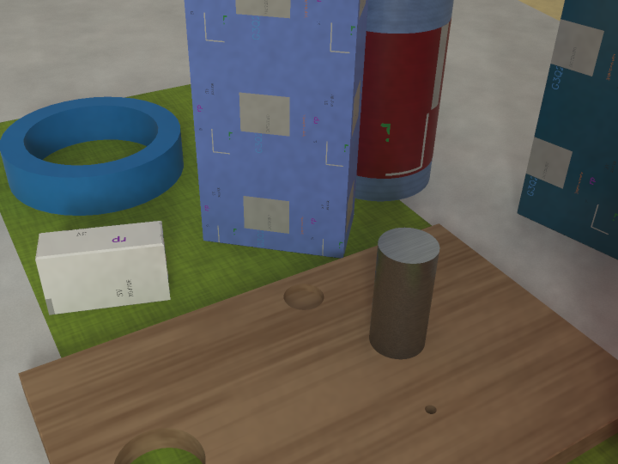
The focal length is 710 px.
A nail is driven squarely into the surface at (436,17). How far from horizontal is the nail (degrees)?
0
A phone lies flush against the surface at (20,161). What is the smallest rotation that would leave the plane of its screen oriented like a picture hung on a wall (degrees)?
90
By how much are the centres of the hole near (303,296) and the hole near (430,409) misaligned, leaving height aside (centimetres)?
8.0
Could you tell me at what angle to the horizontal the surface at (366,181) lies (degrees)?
89
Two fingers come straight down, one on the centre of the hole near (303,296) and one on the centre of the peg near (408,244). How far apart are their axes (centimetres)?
4.7
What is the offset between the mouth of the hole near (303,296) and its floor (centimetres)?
0.4
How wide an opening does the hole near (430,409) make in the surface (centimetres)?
0.4
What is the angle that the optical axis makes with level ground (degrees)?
35
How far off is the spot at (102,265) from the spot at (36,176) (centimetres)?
9.6
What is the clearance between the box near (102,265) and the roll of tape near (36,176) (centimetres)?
6.1
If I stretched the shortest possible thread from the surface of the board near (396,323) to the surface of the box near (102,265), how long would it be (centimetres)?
2.3
